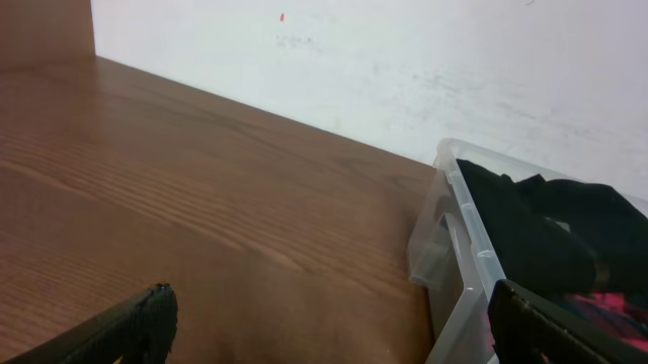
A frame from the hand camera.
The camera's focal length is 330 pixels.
| fingertips → the dark garment at pixel (548, 258) (centimetres) | 19.8 |
